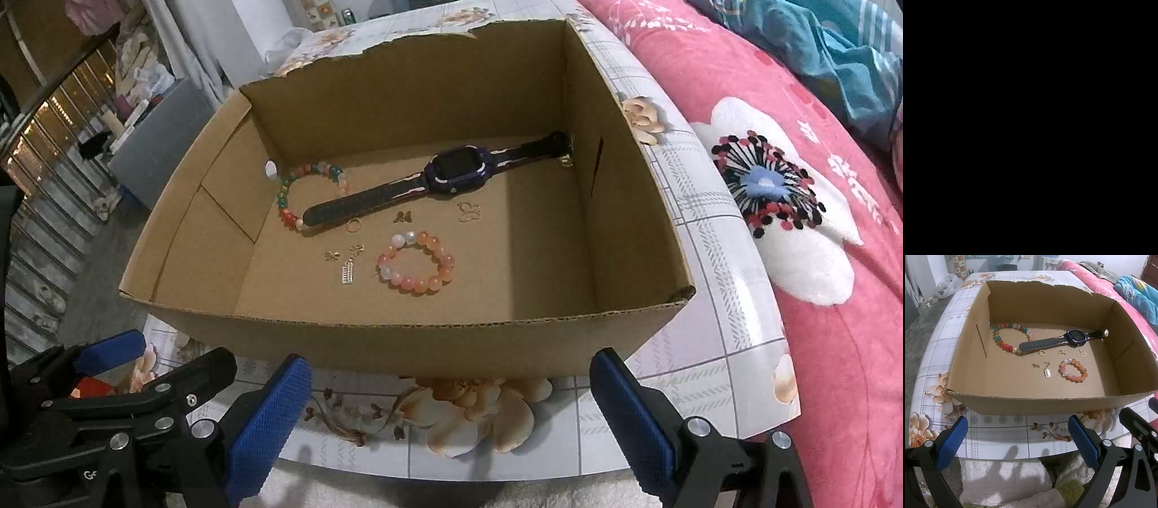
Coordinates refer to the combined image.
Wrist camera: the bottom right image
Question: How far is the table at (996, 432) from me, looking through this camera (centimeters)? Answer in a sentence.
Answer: The table at (996, 432) is at a depth of 18.5 centimeters.

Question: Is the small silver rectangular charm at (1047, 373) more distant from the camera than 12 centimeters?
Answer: Yes

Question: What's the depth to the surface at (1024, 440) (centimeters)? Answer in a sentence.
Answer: Seen from the camera, the surface at (1024, 440) lies at a depth of 18.5 centimeters.

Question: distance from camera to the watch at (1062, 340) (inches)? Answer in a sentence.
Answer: The distance from the camera to the watch at (1062, 340) is 10.4 inches.

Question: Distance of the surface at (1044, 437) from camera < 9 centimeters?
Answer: No

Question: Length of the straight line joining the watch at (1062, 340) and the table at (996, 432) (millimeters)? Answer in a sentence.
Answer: distance from the watch at (1062, 340) to the table at (996, 432) is roughly 225 millimeters

